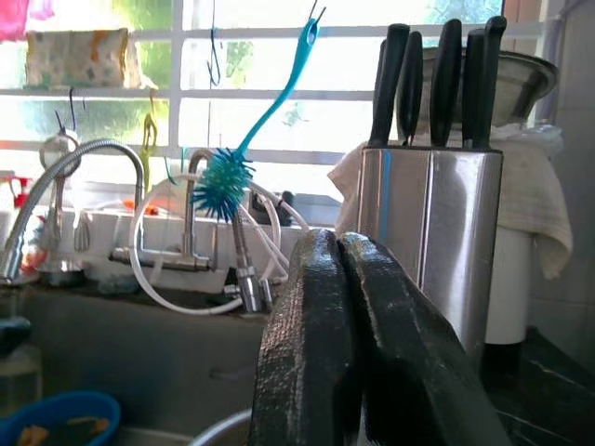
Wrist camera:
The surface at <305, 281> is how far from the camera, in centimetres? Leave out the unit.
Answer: 6.8
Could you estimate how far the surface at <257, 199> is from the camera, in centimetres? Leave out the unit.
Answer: 67.0
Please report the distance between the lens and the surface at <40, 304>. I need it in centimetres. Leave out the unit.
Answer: 63.2
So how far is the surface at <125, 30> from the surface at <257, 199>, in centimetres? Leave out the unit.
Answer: 39.0
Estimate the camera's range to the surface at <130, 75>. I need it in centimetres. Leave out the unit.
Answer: 67.7
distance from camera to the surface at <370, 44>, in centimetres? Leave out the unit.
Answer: 59.8
